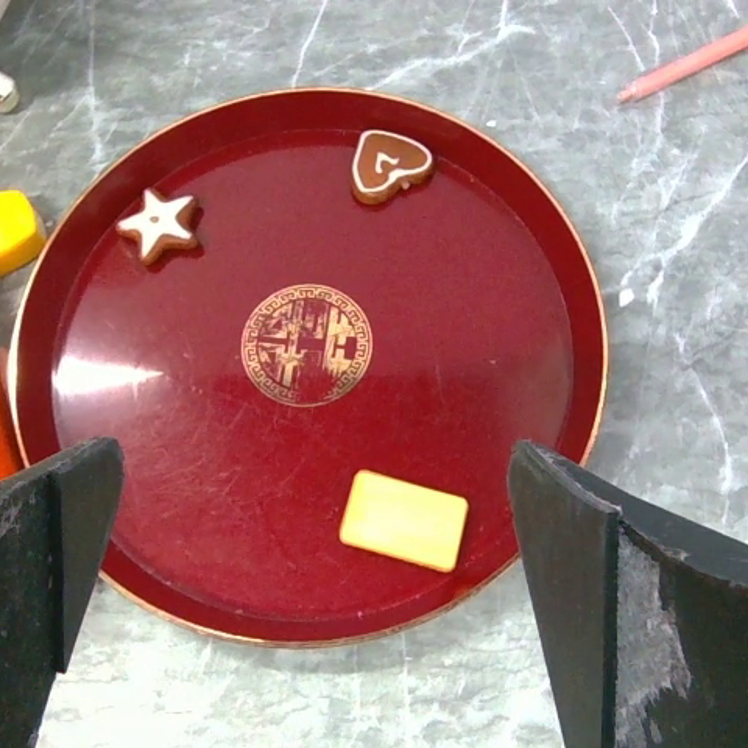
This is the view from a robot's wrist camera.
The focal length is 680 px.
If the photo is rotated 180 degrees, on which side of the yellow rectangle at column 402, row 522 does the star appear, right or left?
right

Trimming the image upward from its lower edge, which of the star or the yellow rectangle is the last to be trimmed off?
the star

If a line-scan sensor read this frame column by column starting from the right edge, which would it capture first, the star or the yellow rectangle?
the yellow rectangle

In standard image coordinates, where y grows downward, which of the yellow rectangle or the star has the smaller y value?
the star

